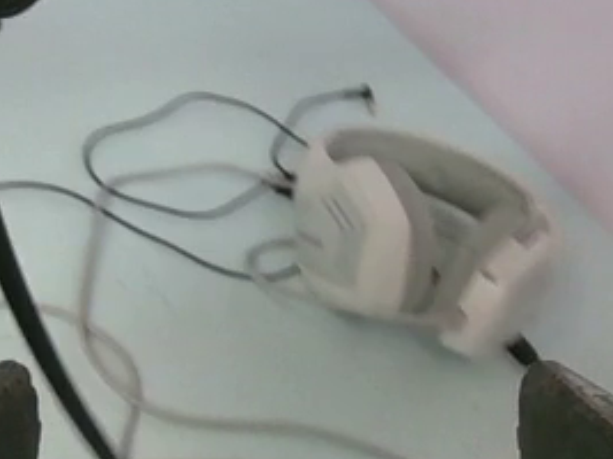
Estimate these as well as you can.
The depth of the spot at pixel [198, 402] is 21.8 in.
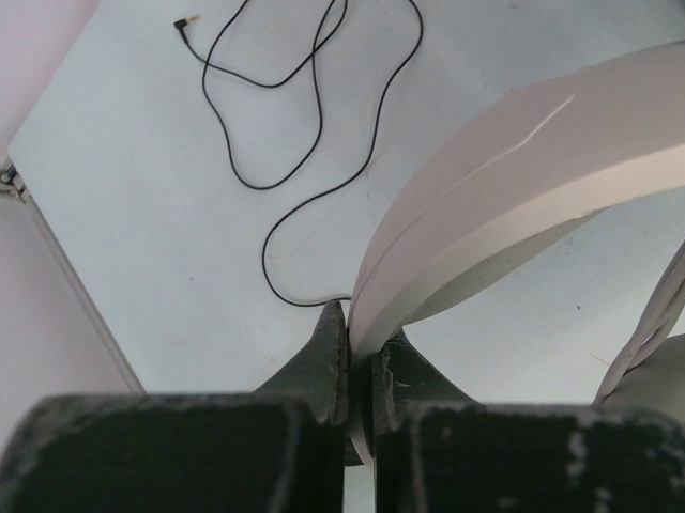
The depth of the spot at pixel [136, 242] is 21.4 in.
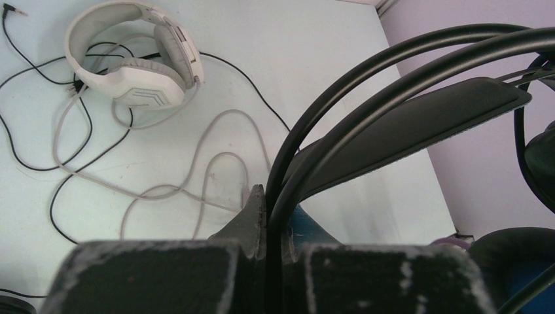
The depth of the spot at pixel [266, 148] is 22.6 in.
